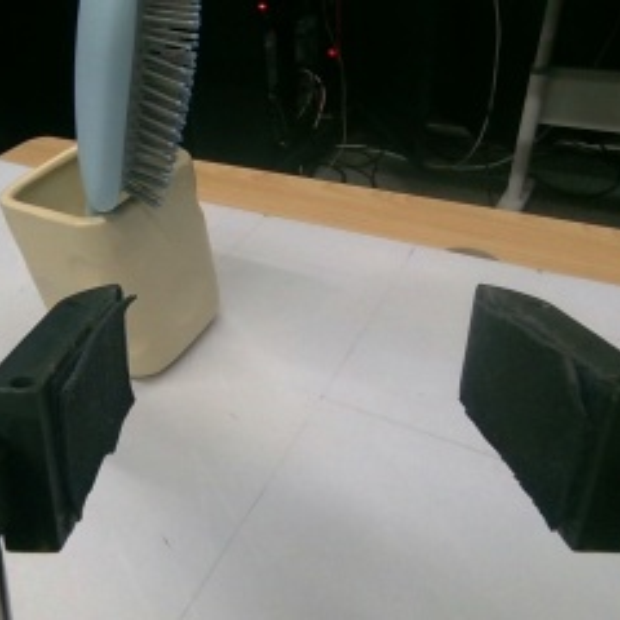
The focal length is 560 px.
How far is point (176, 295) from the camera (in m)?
0.299
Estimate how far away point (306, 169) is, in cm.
188.0
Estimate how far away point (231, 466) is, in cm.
26.9
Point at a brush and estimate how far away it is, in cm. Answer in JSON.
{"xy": [138, 32], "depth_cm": 18.8}
